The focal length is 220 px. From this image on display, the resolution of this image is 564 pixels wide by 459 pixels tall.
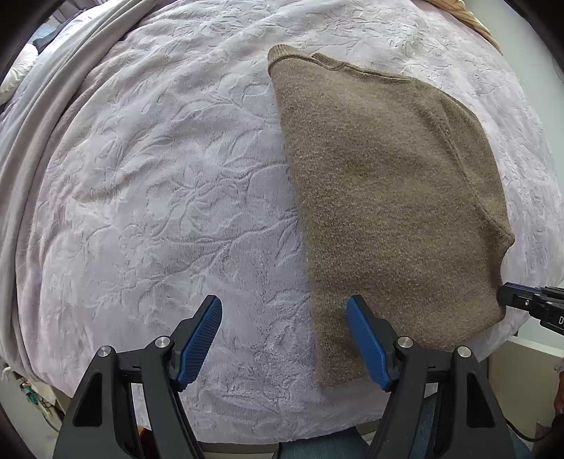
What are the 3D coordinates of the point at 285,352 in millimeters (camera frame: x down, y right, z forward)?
(86, 2, 154)

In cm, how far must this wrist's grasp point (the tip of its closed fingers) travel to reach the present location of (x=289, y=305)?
3.1

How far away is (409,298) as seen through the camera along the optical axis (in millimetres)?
124

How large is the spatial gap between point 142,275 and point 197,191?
0.089 metres

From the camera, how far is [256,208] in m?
0.167

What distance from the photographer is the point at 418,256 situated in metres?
0.126

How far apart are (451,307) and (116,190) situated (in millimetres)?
317

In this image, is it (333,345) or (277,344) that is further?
(277,344)

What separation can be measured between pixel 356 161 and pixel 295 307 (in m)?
0.113

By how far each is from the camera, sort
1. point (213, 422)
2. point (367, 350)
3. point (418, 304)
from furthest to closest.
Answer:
point (213, 422) > point (418, 304) > point (367, 350)

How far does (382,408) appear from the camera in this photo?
14.9 cm

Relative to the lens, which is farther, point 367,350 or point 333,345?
point 333,345

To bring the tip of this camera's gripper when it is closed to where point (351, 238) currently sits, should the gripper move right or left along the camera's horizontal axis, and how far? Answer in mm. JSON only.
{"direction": "right", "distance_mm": 41}

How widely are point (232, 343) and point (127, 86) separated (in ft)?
1.105

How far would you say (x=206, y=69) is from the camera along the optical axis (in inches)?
6.95

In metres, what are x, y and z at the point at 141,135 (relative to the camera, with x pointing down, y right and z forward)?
(-0.110, -0.148, 0.173)

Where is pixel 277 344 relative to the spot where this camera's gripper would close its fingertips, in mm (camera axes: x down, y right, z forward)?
(45, -4, 24)

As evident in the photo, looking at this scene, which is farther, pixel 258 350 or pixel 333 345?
pixel 258 350

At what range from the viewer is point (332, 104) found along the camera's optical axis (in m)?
0.135

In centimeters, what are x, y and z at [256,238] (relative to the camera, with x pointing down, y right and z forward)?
(-0.2, -2.0, 16.4)

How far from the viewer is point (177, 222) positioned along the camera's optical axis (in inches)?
6.53

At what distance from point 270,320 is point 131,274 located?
131 millimetres

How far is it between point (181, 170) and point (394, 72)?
0.888ft

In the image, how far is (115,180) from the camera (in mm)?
170

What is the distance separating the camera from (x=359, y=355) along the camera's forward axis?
0.128m

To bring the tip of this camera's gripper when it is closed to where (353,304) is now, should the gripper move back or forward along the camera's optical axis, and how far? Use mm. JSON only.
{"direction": "back", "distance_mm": 29}

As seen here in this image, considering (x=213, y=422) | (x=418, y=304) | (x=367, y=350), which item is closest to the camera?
(x=367, y=350)
